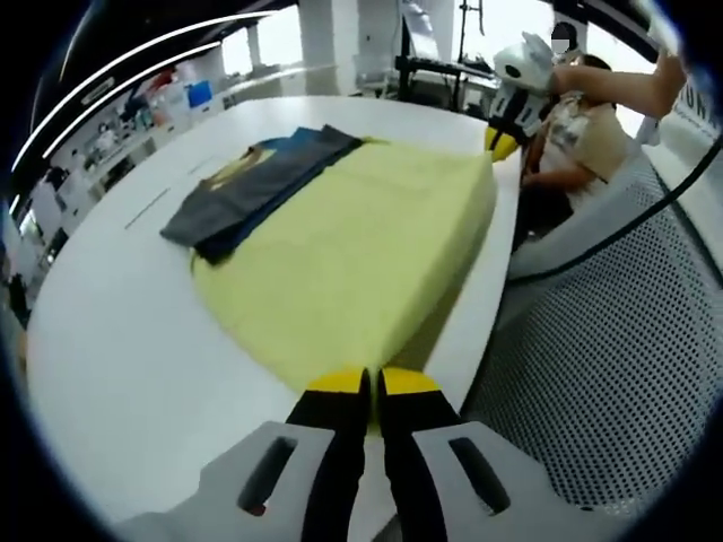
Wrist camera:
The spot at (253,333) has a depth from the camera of 16 centimeters.
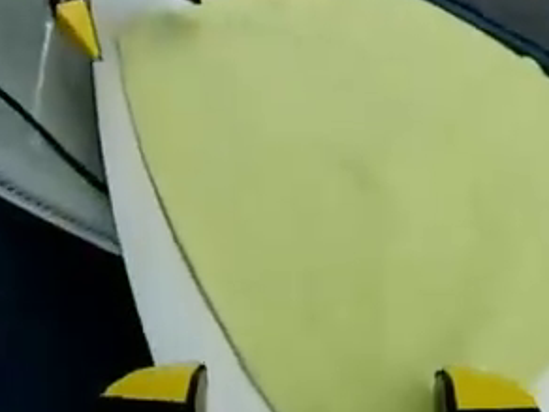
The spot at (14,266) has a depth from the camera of 16 centimeters.
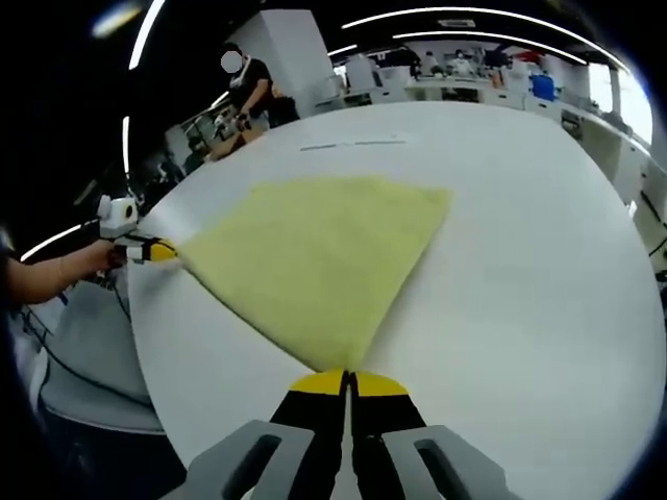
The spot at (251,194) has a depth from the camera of 39 centimeters.
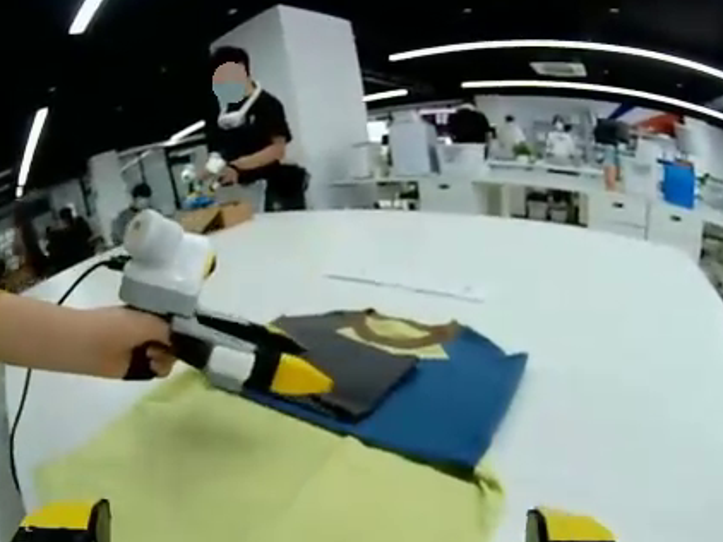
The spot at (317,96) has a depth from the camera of 293 centimeters.
